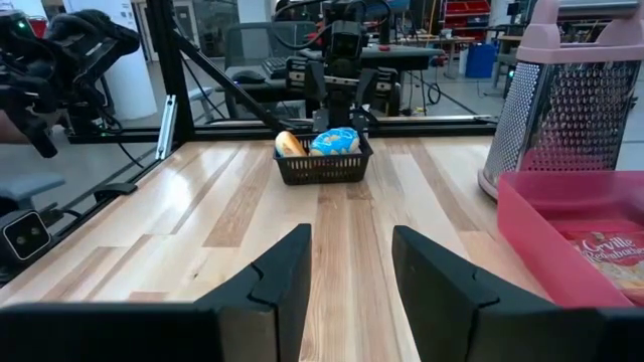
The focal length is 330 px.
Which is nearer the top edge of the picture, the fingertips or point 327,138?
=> Point 327,138 is nearer the top of the picture than the fingertips.
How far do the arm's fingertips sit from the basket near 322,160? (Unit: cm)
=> Looks like 40.2 cm.
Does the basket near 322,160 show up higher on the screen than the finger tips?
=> Yes.
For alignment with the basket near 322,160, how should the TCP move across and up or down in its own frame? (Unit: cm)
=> Shift 1.1 cm to the left and 9.0 cm down.
